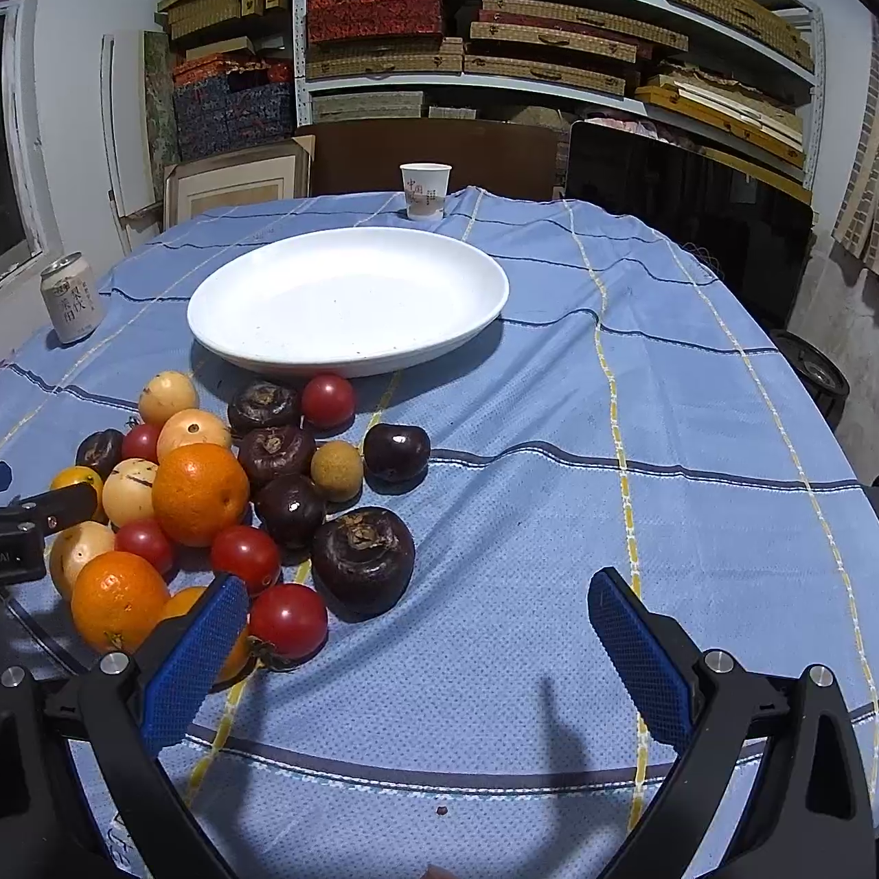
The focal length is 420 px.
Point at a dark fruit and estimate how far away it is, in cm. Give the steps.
Location: (362, 555)
Opposite edges: (329, 522), (403, 592)
Apparent size = √((403 − 329)² + (592 − 522)²) = 102 px
Real size ≈ 4.2 cm
Distance = focal length × real size / apparent size = 420 × 4.2 / 102 = 17.3 cm
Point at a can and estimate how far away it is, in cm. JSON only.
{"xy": [75, 310], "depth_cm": 31.8}
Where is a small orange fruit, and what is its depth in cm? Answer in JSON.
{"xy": [202, 489], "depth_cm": 16.1}
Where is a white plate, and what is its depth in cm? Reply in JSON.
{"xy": [343, 301], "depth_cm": 34.2}
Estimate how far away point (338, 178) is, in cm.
123.2
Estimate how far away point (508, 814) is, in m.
0.103
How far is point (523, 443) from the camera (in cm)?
22.7
